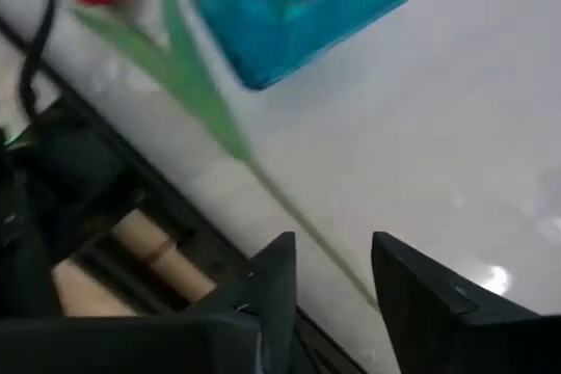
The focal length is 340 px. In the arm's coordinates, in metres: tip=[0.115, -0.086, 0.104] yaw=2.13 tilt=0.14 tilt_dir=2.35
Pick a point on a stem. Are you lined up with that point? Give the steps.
Stem: at (269, 183)
Going straight down, the gripper lands at: (295, 166)
Offset right in the image: about -0.017 m
Offset up in the image: about -0.010 m
Image right, in the arm's axes = (cos(yaw), sin(yaw)) = (cos(2.13), sin(2.13)) = (-0.531, 0.848)
Image up, in the arm's axes = (-sin(yaw), cos(yaw)) = (-0.848, -0.531)
Move = offset right * image right + offset up * image up = -0.017 * (-0.531, 0.848) + (-0.010) * (-0.848, -0.531) = (0.018, -0.009) m
Target = tip + move = (0.115, -0.086) + (0.018, -0.009) = (0.133, -0.095) m
Distance to move = sqrt(0.018^2 + (-0.009)^2) = 0.02012 m
Lined up (within 0.02 m)? 0.02012 >= 0.02, so no
